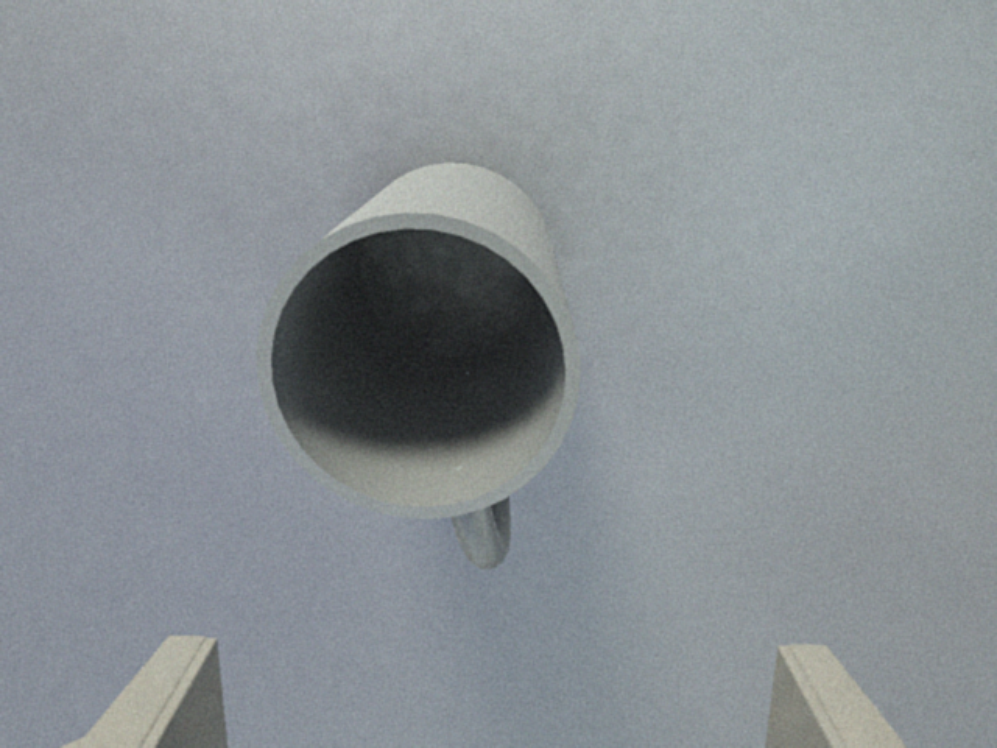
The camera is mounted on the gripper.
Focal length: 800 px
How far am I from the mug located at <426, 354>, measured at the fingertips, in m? The fingertips are 0.16 m from the mug located at <426, 354>.
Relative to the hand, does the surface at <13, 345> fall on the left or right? I'd say left.
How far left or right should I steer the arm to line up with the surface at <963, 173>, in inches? 6 in right, roughly.
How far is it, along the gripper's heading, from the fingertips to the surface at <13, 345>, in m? Around 0.17 m forward.
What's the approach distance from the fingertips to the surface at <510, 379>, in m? 0.12 m forward.
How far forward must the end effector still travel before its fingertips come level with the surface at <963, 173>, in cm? 16 cm or so.
